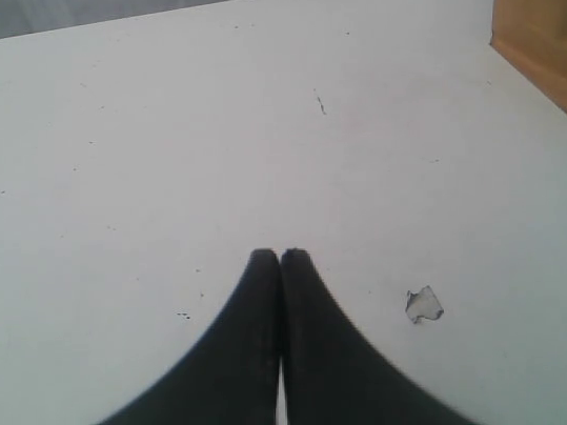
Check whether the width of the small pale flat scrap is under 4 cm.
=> Yep
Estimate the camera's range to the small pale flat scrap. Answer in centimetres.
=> Around 29.3 cm
